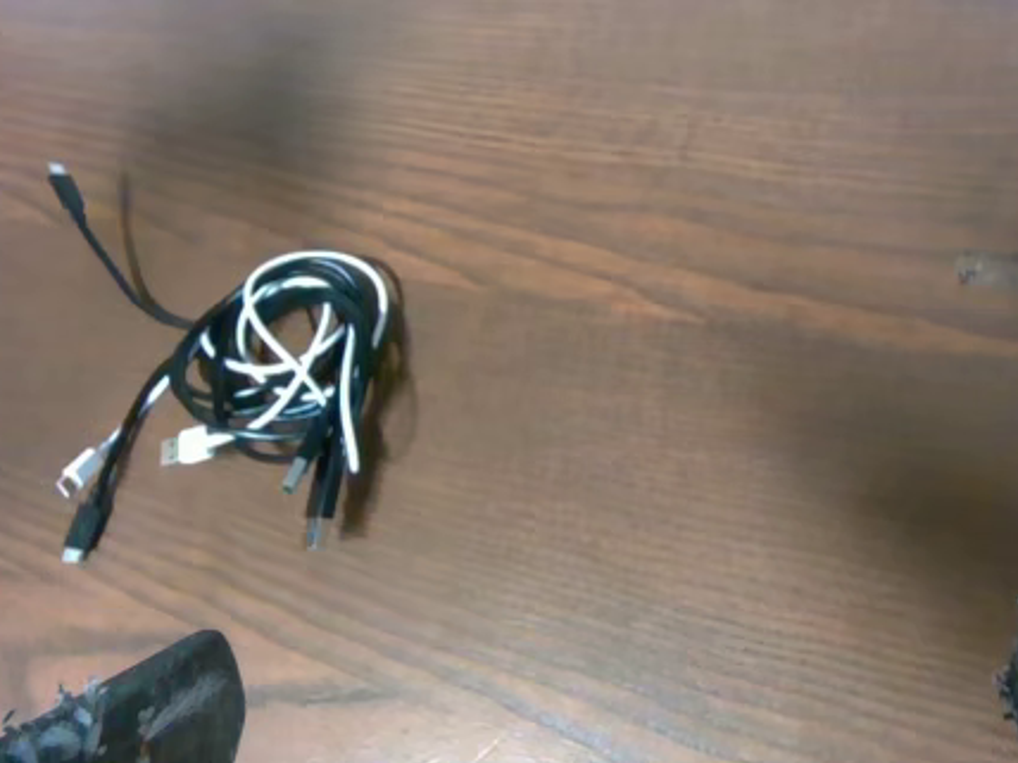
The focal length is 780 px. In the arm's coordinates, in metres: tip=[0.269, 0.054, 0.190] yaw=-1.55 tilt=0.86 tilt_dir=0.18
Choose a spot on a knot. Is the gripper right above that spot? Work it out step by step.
Knot: pixel (279, 357)
Where the gripper would land: (705, 747)
Offset right in the image ≈ -0.176 m
Offset up in the image ≈ 0.156 m
Image right, in the arm's axes = (cos(yaw), sin(yaw)) = (cos(-1.55), sin(-1.55)) = (0.021, -1.000)
Image up, in the arm's axes = (-sin(yaw), cos(yaw)) = (1.000, 0.021)
Move = offset right × image right + offset up × image up = -0.176 × (0.021, -1.000) + 0.156 × (1.000, 0.021) = (0.152, 0.179) m
Goal = tip + move = (0.269, 0.054) + (0.152, 0.179) = (0.421, 0.233) m
Length of the move = √(0.152² + 0.179²) = 0.235 m
Lined up (within 0.02 m)? 0.235 ≥ 0.02, so no
